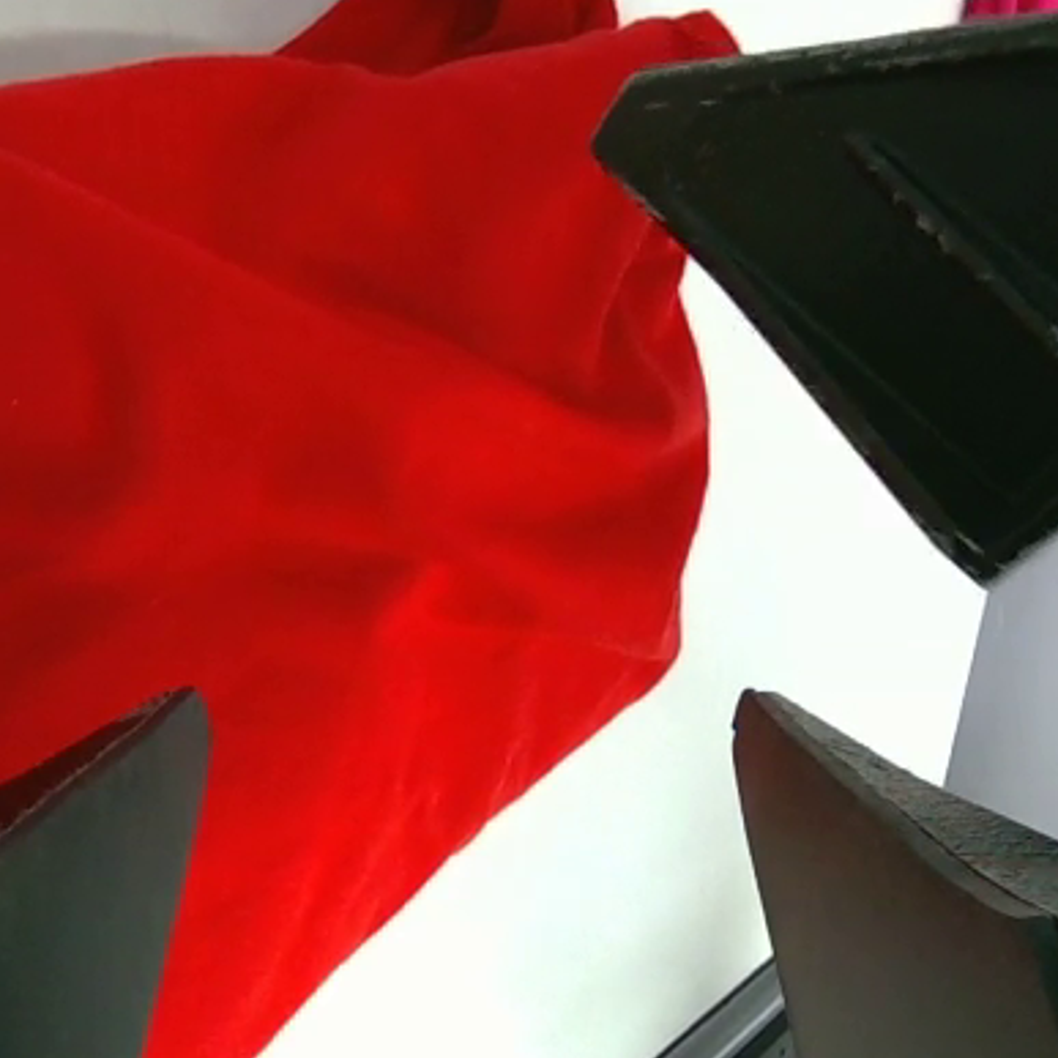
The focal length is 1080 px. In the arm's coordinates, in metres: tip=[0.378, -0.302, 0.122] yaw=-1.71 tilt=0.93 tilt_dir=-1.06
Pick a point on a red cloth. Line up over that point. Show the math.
Red cloth: at (266, 381)
Spot straight below the gripper: (89, 542)
Gap right in the image ≈ 0.005 m
Gap up in the image ≈ 0.039 m
Image right, in the arm's axes = (cos(yaw), sin(yaw)) = (cos(-1.71), sin(-1.71)) = (-0.139, -0.990)
Image up, in the arm's axes = (-sin(yaw), cos(yaw)) = (0.990, -0.139)
Move = gap right · image right + gap up · image up = 0.005 · (-0.139, -0.990) + 0.039 · (0.990, -0.139) = (0.038, -0.010) m
Target = tip + move = (0.378, -0.302) + (0.038, -0.010) = (0.416, -0.312) m
Distance to move = √(0.038² + (-0.010)²) = 0.039 m
Lined up before the move (within 0.02 m)? 0.039 ≥ 0.02, so no
